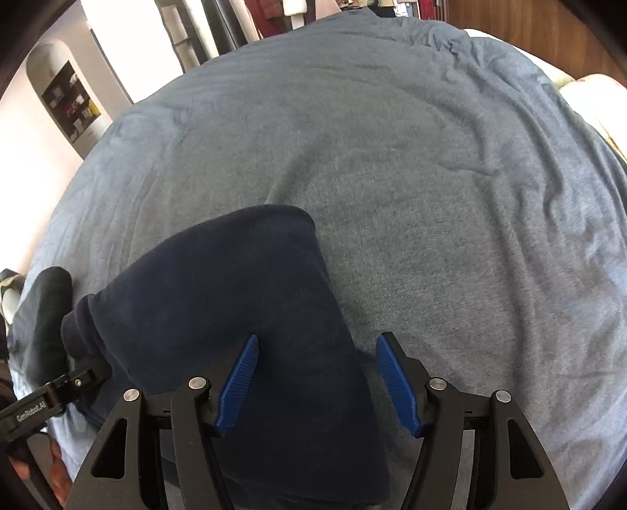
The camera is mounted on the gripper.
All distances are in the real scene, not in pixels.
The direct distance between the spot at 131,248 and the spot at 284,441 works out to 0.228m.
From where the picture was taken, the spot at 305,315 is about 0.117m away.
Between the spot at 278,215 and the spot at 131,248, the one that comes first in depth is the spot at 278,215.
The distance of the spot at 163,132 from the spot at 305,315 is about 0.453m.
